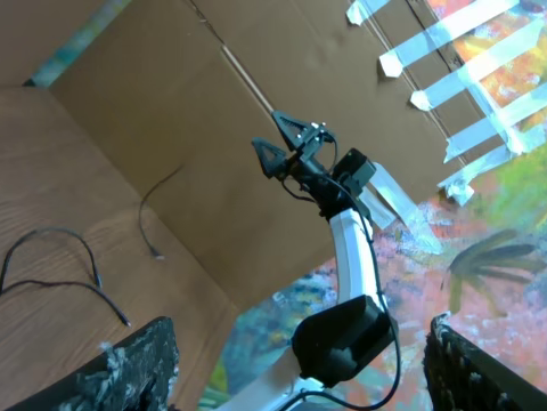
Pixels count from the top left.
Identify whichever of the surface at 463,62 and the surface at 410,223 lies farther from the camera.
Options: the surface at 410,223 | the surface at 463,62
Answer:
the surface at 410,223
What's the range from the camera to the surface at 333,104?
Options: 138.9 cm | 218.3 cm | 88.4 cm
Answer:
88.4 cm
What's the depth of the surface at 400,203 in this frame?
Options: 92.6 cm | 57.9 cm
Answer:
92.6 cm
If you stretched a string from the surface at 333,104 straight to the surface at 463,62, how long would it be?
Options: 123.8 cm | 61.7 cm | 15.3 cm | 30.7 cm
Answer:
30.7 cm
In terms of depth, which comes first from the camera: the surface at 362,163 or the surface at 473,305?
Options: the surface at 362,163 | the surface at 473,305
Answer:
the surface at 362,163
